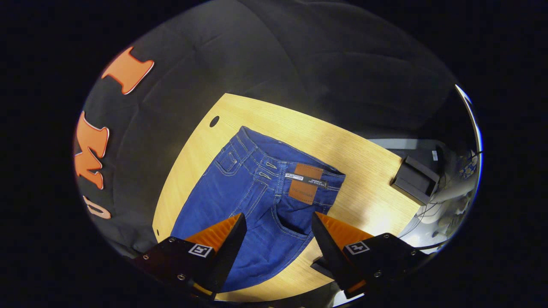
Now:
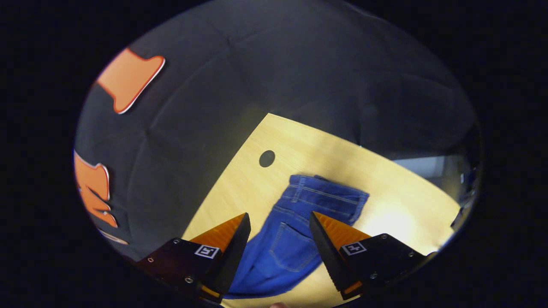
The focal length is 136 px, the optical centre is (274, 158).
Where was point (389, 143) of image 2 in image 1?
[352, 122]
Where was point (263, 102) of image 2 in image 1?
[221, 84]
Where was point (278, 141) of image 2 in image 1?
[225, 110]
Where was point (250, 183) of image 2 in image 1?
[202, 140]
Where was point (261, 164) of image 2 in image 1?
[210, 125]
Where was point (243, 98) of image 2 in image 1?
[202, 82]
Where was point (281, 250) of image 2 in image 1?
[207, 184]
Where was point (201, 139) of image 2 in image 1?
[173, 110]
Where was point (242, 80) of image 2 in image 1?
[201, 70]
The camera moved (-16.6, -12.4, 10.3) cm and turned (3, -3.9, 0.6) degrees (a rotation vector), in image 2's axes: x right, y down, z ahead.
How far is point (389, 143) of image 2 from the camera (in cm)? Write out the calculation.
Match in image 1: (352, 122)
Lens distortion: too large to triangulate
Depth ~ 60.1 cm
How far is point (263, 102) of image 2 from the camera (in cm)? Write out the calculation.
Match in image 1: (221, 84)
Lens distortion: too large to triangulate
Depth ~ 36.8 cm
